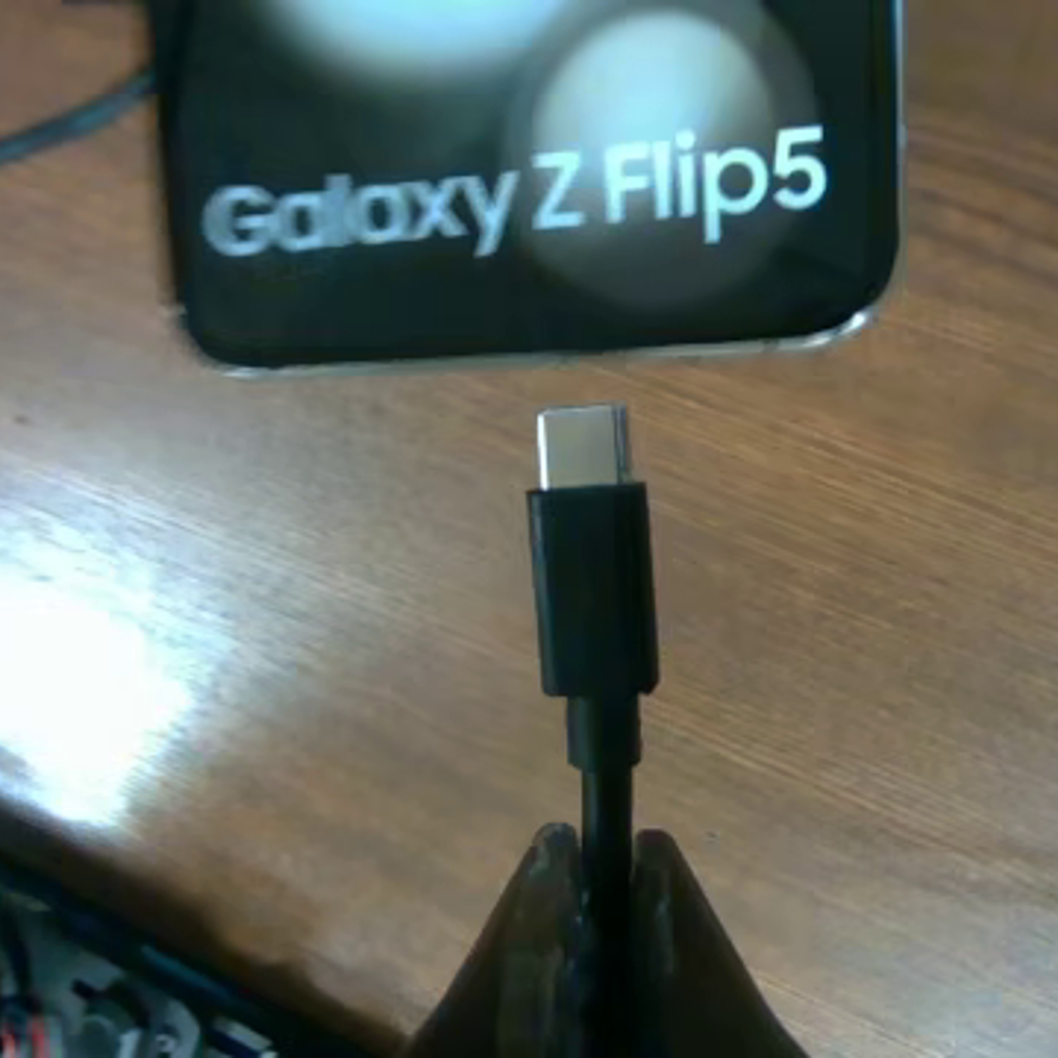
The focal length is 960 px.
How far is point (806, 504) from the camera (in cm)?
30.3
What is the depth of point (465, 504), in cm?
33.1
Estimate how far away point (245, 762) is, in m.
0.354
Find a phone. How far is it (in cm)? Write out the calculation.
Pixel: (486, 177)
Endpoints: (166, 185), (900, 185)
Apparent size = 900 - 166 = 734 px
Actual size ≈ 6.9 cm
Distance = focal length · actual size / apparent size = 960 · 6.9 / 734 = 9.0 cm
